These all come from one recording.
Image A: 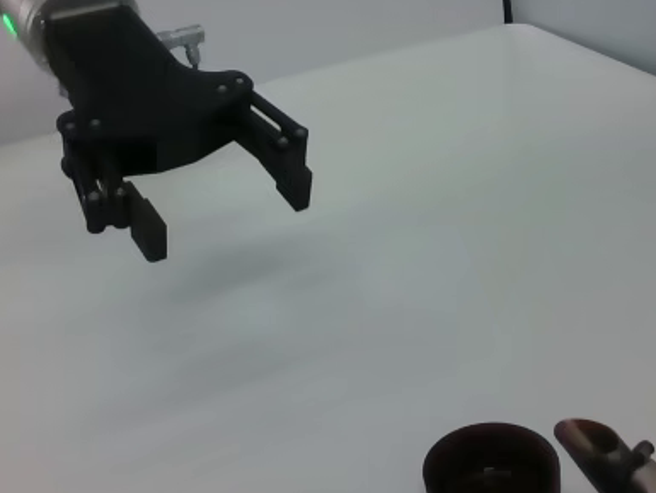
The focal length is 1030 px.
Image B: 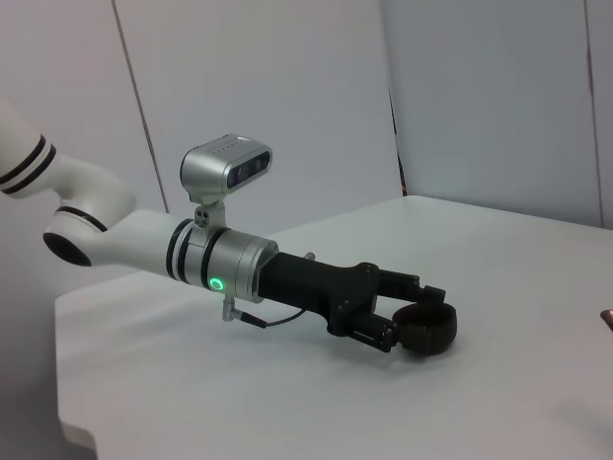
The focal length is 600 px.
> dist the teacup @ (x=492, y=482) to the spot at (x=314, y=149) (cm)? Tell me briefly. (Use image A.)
Straight-line distance, the teacup @ (x=492, y=482) to the spot at (x=314, y=149): 41.2 cm.
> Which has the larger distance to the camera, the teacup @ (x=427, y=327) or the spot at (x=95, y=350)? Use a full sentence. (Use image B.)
Between the spot at (x=95, y=350) and the teacup @ (x=427, y=327), the one that lies farther from the camera is the spot at (x=95, y=350).
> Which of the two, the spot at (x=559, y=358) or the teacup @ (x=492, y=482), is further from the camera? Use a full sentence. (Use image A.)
Given the spot at (x=559, y=358) and the teacup @ (x=492, y=482), the farther one from the lens is the spot at (x=559, y=358).
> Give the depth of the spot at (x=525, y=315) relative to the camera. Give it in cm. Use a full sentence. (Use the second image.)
The distance from the camera to the spot at (x=525, y=315) is 51.3 cm.
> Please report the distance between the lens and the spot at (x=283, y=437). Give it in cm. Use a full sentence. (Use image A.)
The image puts the spot at (x=283, y=437) at a depth of 46.8 cm.
